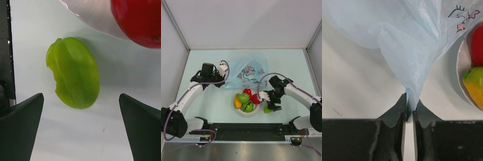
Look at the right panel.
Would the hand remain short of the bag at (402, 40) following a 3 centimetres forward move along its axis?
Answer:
Yes
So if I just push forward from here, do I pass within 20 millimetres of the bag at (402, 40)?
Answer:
No
